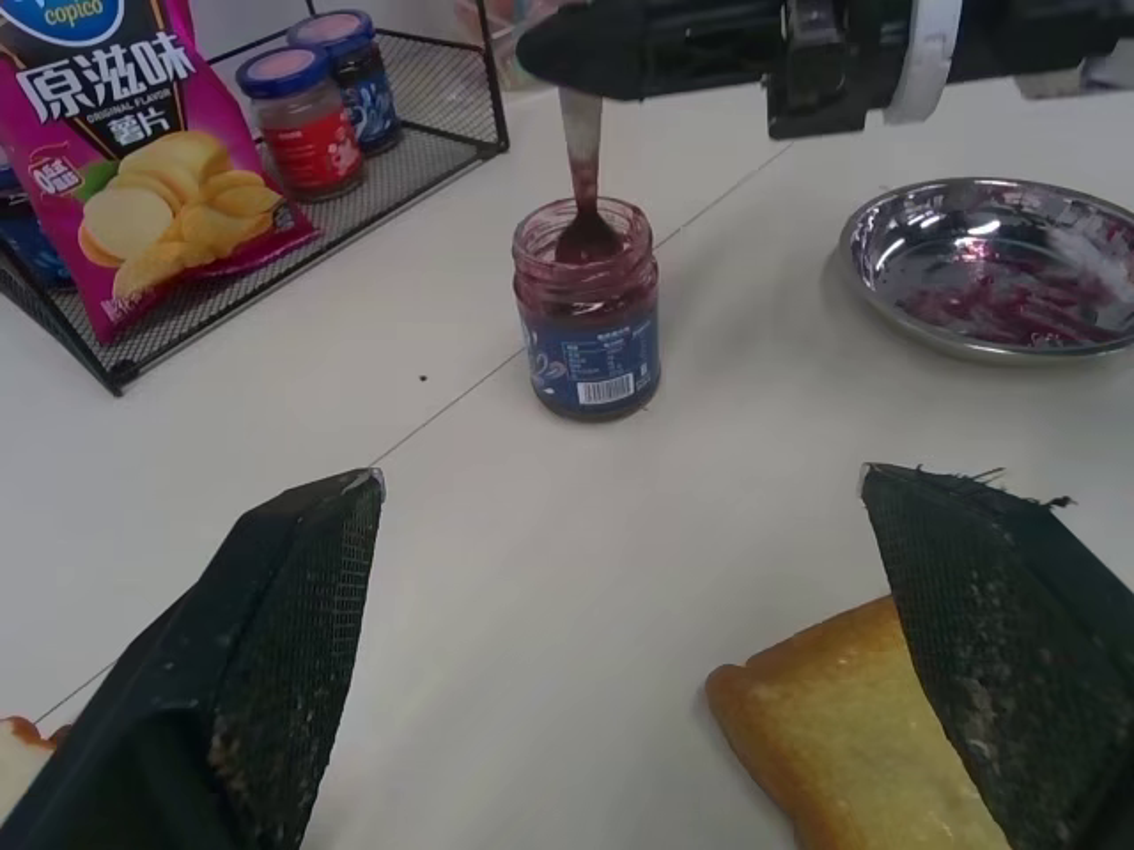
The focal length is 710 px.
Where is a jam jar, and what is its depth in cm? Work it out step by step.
Pixel: (589, 317)
Edge pixels: (519, 313), (657, 307)
Apparent span = √((657 − 519)² + (313 − 307)²) = 138 px
Physical span ≈ 5.4 cm
Distance from the camera = focal length × physical span / apparent span = 710 × 5.4 / 138 = 27.8 cm
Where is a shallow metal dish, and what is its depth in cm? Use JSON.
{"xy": [970, 261], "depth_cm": 34.0}
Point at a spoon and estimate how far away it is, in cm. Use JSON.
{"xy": [589, 239], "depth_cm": 25.7}
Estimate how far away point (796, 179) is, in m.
0.426
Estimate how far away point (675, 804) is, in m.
0.198
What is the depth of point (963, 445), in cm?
27.3
